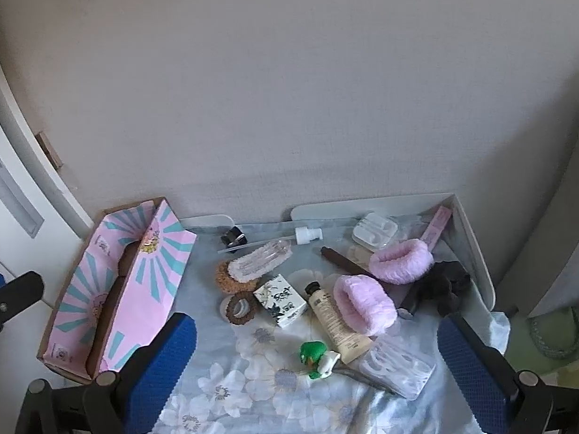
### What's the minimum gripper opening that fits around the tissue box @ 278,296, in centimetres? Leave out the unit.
4.4

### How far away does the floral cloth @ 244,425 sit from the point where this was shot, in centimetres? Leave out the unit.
26.1

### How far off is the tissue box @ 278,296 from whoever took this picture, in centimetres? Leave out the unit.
35.8

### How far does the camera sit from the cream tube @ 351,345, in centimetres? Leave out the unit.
31.1

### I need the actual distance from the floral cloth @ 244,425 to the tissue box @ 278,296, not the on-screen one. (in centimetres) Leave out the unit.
16.9

